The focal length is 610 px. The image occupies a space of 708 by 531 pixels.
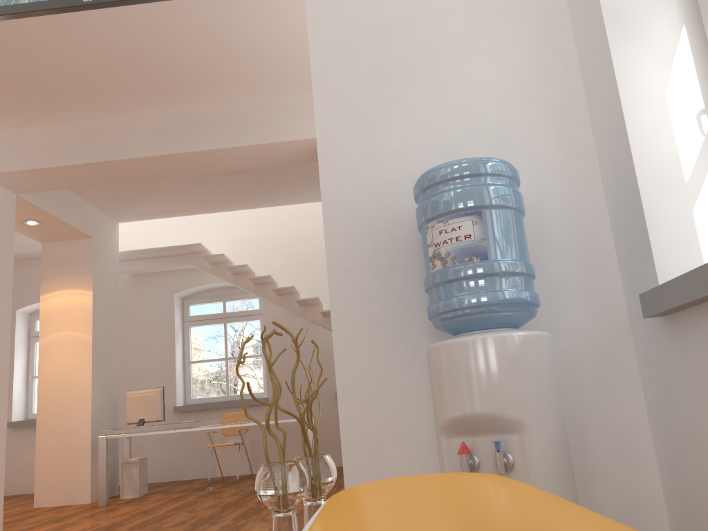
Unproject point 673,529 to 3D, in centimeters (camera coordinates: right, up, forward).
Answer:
(110, -91, 210)

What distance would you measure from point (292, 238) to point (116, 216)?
2506 millimetres

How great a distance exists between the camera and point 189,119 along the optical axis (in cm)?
533

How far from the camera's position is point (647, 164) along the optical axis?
2122mm

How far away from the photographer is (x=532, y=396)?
1.84 meters

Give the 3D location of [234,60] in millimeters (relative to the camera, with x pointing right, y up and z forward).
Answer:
(-918, 1569, 4691)

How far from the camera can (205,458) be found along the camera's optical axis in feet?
27.9

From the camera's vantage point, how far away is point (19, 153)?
17.6 ft

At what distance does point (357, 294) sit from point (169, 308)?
721 centimetres

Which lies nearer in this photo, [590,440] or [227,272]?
[590,440]

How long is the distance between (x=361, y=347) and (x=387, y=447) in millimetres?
379

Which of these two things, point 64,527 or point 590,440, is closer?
point 590,440

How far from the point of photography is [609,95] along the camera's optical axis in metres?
2.28

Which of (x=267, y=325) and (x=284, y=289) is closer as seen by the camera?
(x=284, y=289)

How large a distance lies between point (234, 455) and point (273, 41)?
5943 mm

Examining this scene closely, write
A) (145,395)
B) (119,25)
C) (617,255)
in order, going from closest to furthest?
1. (617,255)
2. (119,25)
3. (145,395)

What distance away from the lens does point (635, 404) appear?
2235 millimetres

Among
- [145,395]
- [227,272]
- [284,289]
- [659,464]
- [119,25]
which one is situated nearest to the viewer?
[659,464]

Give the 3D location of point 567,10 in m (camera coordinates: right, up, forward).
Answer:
(0.91, 1.09, 2.61)

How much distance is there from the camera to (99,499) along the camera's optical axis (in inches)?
245

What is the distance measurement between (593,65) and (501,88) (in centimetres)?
36

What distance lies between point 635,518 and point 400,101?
5.93ft

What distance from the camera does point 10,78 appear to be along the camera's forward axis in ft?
15.3
